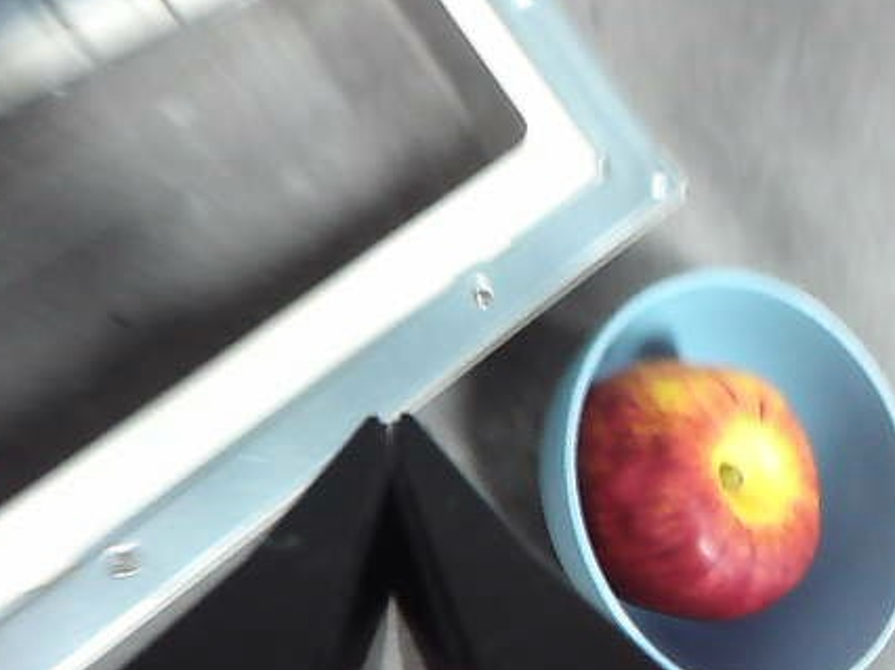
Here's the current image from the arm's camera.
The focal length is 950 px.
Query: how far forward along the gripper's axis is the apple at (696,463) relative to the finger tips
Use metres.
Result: 0.117 metres
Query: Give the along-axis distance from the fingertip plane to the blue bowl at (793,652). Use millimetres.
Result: 116 millimetres
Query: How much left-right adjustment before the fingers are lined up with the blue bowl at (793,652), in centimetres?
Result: 11.8 centimetres to the right
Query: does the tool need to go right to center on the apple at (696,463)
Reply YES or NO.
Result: YES
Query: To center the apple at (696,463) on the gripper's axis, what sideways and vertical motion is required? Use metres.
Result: 0.082 metres to the right, 0.086 metres down
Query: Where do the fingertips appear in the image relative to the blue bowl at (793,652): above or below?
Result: above
